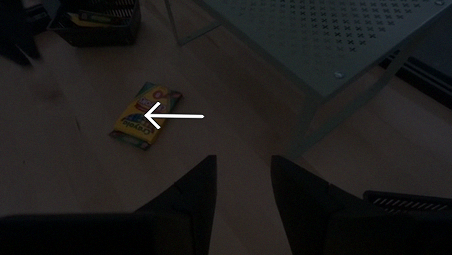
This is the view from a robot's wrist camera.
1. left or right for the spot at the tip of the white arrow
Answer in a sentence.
For the spot at the tip of the white arrow, it's left.
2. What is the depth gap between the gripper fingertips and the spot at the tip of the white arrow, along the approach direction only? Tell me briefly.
Still 245 millimetres.
